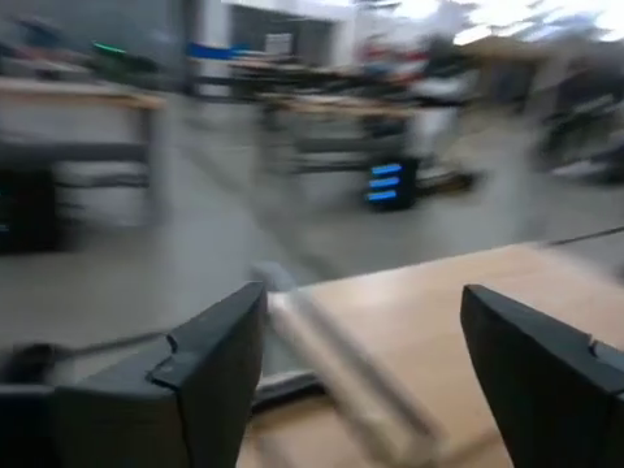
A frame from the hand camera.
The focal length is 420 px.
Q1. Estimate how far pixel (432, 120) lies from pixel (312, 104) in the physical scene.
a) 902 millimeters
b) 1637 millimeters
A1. b) 1637 millimeters

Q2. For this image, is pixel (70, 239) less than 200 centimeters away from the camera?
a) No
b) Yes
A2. a) No

